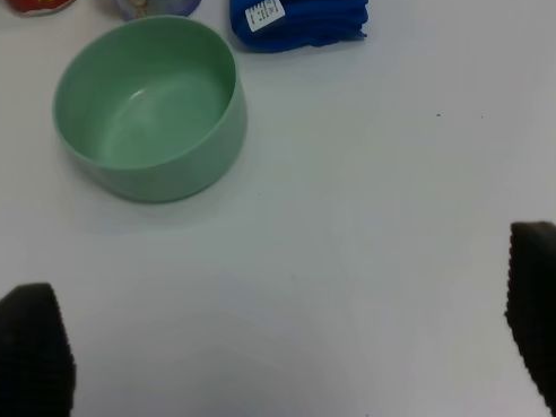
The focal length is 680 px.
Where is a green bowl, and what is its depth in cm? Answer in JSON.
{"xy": [149, 106], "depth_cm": 48.2}
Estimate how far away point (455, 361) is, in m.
0.355
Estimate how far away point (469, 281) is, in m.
0.380
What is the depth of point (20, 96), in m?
0.523
